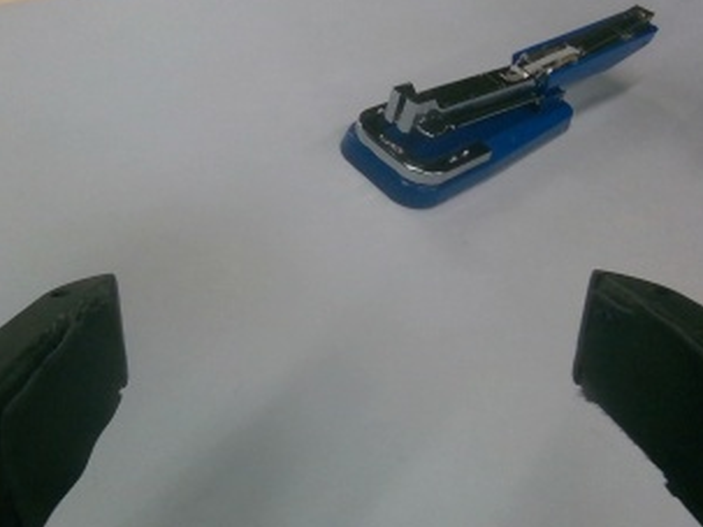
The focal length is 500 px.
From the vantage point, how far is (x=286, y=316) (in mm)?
174

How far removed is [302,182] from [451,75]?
0.14 metres

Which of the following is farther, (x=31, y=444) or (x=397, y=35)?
(x=397, y=35)

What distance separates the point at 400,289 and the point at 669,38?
1.179ft

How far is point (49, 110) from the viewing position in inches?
8.62

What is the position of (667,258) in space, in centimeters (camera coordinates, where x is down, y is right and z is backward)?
(-0.2, 13.8, -23.6)

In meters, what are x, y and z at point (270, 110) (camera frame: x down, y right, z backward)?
(-0.078, -0.042, -0.252)

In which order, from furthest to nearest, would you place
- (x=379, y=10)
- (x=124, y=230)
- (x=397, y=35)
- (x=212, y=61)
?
(x=379, y=10), (x=397, y=35), (x=212, y=61), (x=124, y=230)

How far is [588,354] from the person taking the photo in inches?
3.68

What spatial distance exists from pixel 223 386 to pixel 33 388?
0.10m

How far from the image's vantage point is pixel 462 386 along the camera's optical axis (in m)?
0.17

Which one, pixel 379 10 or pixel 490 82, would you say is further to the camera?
pixel 379 10

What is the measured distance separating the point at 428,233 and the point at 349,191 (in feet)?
0.13

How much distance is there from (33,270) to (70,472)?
12.0cm

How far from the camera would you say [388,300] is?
188mm

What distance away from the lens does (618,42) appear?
0.30 meters

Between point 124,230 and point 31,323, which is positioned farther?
point 124,230

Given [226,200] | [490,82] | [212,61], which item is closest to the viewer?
[226,200]

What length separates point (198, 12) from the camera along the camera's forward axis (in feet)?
1.00

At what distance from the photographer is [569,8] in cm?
41.7

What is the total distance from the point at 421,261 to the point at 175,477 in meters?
0.12

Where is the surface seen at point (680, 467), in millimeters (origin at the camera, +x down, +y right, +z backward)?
(29, 47, -77)

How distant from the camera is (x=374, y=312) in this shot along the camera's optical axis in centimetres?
18.4
